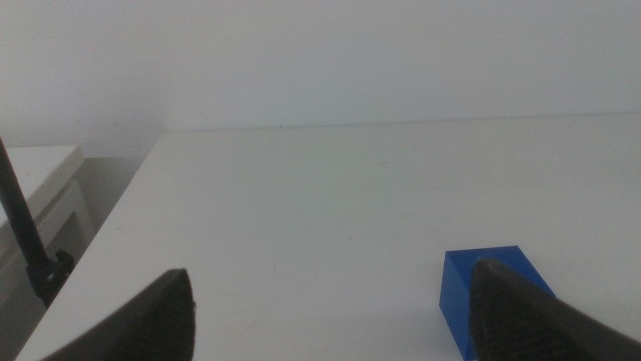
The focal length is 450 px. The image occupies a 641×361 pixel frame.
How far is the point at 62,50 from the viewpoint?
1.866 ft

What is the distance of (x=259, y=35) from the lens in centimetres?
56.6

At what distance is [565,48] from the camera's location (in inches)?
23.10

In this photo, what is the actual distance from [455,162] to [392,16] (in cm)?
19.7

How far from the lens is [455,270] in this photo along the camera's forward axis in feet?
0.966

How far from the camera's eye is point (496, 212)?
1.430 ft

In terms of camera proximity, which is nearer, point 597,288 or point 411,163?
point 597,288

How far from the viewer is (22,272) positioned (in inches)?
17.65

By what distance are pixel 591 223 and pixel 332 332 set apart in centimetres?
26.6

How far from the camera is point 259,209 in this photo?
455 millimetres

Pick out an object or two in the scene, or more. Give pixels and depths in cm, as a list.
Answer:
- blue cube (457, 297): 29.9 cm

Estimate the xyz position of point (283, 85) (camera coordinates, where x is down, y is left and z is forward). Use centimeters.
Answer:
(-12.4, 4.7, 59.9)

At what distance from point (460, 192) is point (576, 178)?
0.418 feet

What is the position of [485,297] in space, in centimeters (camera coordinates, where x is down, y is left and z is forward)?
(2.8, -3.9, 10.7)

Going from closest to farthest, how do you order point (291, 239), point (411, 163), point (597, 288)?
point (597, 288) < point (291, 239) < point (411, 163)

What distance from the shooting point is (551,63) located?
0.596 metres

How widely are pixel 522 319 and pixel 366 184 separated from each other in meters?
0.400

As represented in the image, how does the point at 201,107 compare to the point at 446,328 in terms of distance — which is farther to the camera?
the point at 201,107
